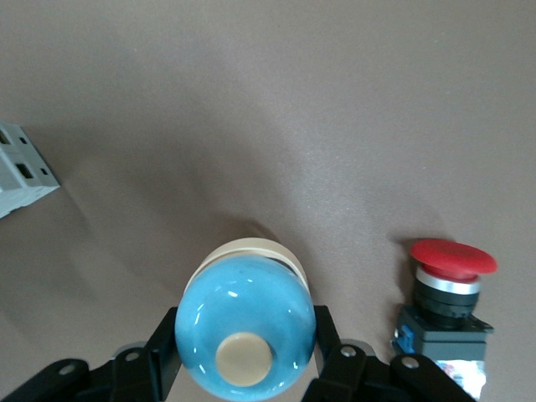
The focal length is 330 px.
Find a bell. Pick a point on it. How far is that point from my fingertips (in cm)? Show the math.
Where the fingertips would meet: pixel (248, 320), depth ≈ 16.4 cm
Bell: pixel (246, 335), depth ≈ 11.4 cm
Ahead = object depth - fingertip depth = 11.4 - 16.4 = -5.0 cm
Right of the fingertips ≈ 0.3 cm
Down from the fingertips ≈ -1.3 cm
Distance = √(ahead² + right² + down²) = √((-5.0)² + 0.3² + (-1.3)²) = 5.2 cm
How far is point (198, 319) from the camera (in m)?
0.12
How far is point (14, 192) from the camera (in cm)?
13.4
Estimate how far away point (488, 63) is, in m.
0.17
